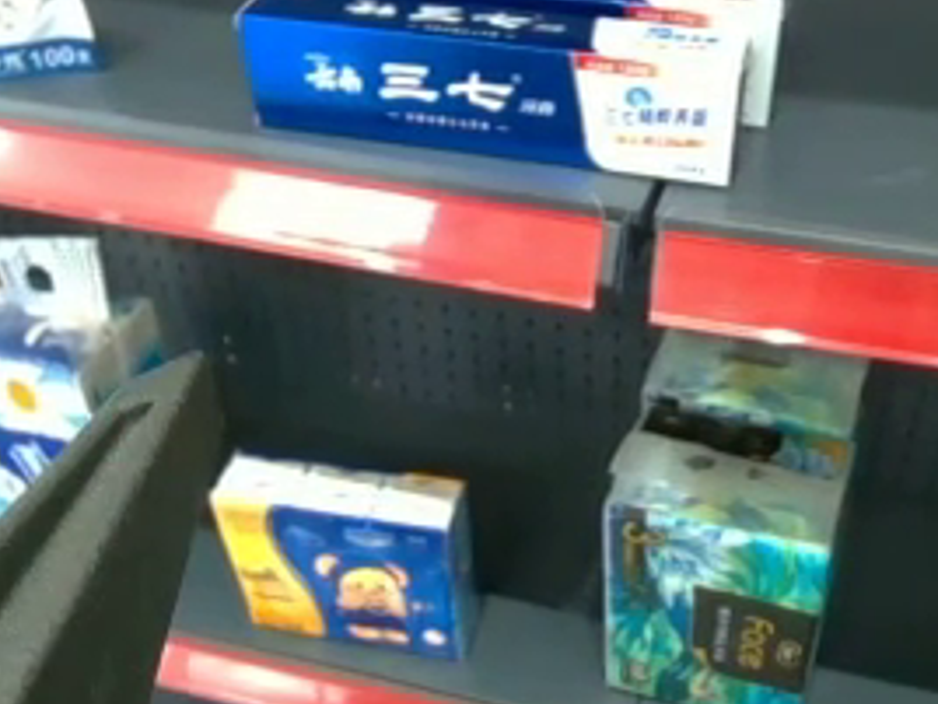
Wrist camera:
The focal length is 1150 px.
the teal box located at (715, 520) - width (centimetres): 12.8
